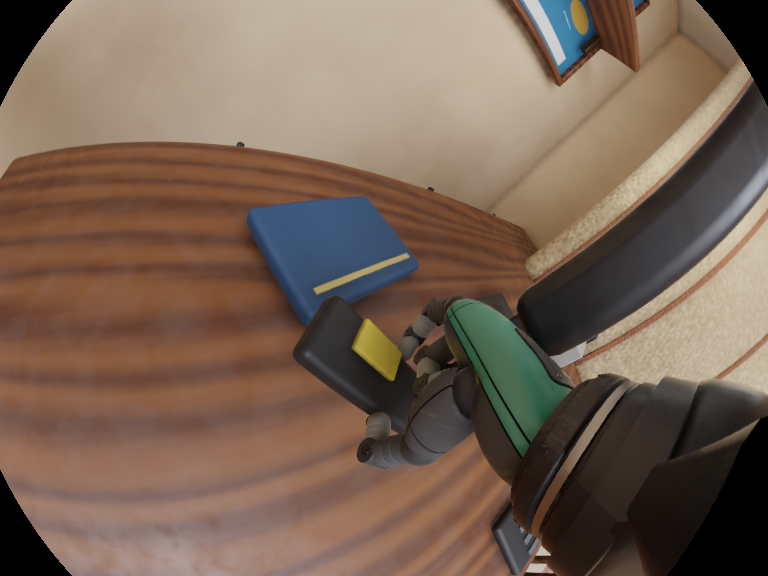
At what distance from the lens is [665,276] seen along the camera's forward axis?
74mm

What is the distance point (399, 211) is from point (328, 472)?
474mm

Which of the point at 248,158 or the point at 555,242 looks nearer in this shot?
the point at 248,158

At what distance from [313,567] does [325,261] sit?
1.077 ft

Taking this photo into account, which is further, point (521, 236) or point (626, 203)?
point (521, 236)

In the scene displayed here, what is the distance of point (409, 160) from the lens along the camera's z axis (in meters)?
0.898

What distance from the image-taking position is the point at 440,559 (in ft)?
0.571

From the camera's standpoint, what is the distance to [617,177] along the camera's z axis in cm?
85.2

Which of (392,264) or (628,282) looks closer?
(628,282)

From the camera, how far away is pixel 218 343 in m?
0.200

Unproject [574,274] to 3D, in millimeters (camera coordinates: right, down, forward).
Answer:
(107, -8, 116)

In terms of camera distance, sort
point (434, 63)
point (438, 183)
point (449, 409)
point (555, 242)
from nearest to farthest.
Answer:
point (449, 409) < point (434, 63) < point (555, 242) < point (438, 183)

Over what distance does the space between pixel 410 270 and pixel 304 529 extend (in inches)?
14.00

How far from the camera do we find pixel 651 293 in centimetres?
8.2

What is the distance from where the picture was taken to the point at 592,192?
981 mm

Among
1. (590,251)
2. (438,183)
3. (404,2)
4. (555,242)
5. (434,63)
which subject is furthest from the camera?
(438,183)

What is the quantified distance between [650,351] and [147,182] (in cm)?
130.4

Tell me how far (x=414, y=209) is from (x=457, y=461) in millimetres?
503

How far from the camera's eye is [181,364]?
6.64 inches

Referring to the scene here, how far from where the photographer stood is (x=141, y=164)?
0.218m

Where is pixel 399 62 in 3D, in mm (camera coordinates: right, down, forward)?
(43, -621, 511)

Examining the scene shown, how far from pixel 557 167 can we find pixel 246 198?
1.530 metres

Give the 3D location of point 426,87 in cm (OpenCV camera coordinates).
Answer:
(13.1, -61.9, 61.4)
